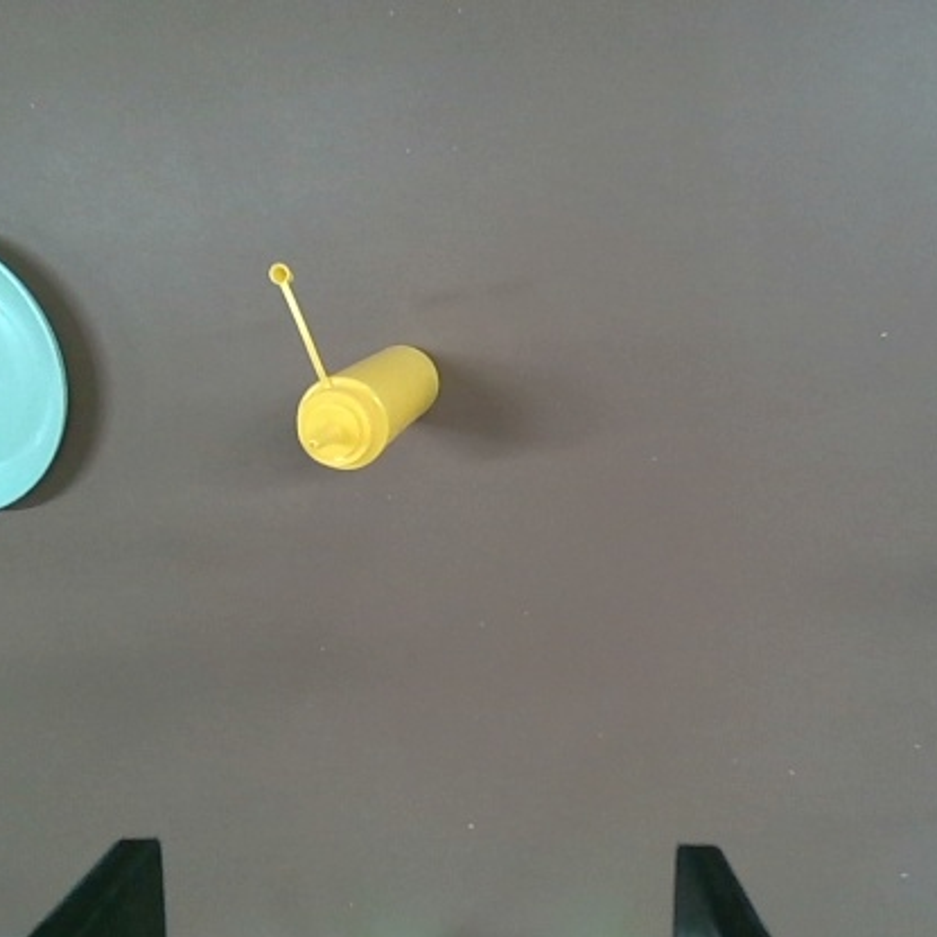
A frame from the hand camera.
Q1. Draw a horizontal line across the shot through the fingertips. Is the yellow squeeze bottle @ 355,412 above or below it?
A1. above

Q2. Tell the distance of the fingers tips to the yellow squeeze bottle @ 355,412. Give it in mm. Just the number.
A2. 296

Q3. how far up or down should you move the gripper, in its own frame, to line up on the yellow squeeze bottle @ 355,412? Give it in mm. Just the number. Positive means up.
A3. 94

